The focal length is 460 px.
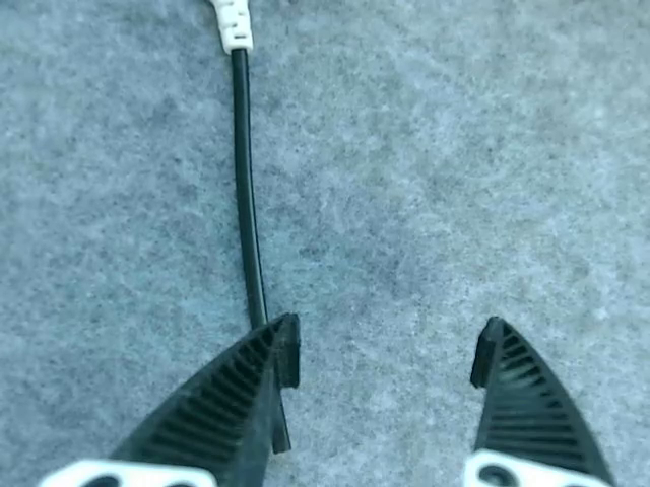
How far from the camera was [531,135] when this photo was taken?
15.8 centimetres

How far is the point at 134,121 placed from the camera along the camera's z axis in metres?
0.153

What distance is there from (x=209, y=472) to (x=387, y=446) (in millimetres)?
80

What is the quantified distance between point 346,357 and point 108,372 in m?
0.075

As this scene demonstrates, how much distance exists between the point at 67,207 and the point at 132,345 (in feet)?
0.163

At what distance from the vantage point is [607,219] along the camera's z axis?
6.15 inches

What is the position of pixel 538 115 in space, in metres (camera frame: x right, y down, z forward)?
(0.070, -0.045, 0.160)

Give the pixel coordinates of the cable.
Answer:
(247,202)

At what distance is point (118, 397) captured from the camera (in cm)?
14.3

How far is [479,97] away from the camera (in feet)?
0.523

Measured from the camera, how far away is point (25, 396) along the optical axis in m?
0.142

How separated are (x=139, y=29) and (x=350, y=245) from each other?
10.3 centimetres

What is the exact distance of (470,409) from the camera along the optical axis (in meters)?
0.147

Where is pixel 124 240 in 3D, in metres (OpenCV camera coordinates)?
(-0.068, -0.001, 0.149)

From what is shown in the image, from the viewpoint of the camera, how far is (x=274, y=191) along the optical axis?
15.3 cm
